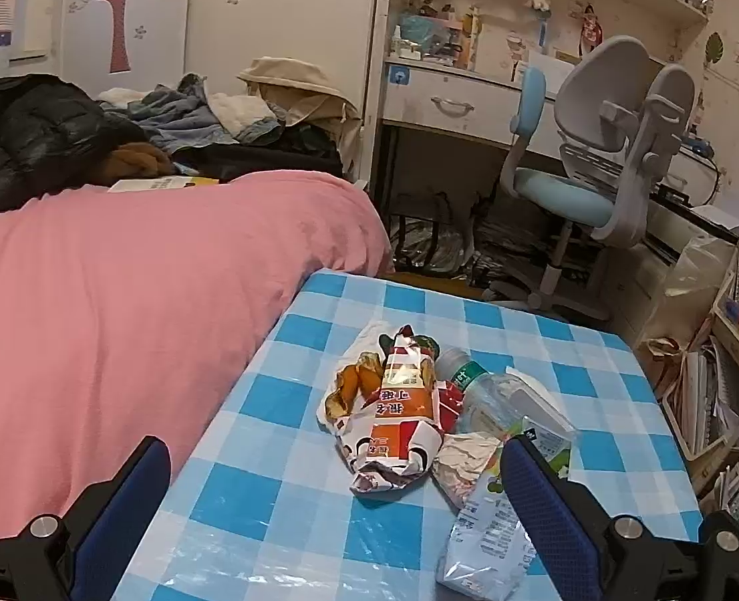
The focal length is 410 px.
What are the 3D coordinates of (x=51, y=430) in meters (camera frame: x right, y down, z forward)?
(-0.231, 0.093, 0.224)

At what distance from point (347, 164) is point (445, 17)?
900mm

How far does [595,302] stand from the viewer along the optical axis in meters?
1.25

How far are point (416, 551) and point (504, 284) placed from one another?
1.32 meters

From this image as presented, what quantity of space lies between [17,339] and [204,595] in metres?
0.29

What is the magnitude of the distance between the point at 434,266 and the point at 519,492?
1.52 m

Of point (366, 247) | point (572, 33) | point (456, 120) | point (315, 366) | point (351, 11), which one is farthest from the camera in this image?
point (572, 33)

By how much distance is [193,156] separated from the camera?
2.808ft

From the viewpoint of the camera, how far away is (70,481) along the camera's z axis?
0.21m

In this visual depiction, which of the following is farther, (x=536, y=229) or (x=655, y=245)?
(x=536, y=229)

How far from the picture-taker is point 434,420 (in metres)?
0.33

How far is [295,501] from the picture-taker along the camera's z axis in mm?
271

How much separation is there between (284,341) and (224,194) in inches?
13.66

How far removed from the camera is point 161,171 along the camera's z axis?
806mm

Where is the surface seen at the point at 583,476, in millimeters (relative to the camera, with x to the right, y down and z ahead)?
(204, 159, 322)

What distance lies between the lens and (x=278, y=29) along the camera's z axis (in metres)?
1.03

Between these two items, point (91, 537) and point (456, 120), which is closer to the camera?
point (91, 537)

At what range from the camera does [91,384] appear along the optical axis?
0.883 feet

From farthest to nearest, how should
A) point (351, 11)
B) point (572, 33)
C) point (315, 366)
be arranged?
1. point (572, 33)
2. point (351, 11)
3. point (315, 366)

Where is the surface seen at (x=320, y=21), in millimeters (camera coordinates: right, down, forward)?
(-124, -822, 1005)

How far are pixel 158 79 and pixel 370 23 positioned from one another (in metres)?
0.72

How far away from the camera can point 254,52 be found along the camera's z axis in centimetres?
106.8

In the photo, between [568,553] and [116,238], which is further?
[116,238]
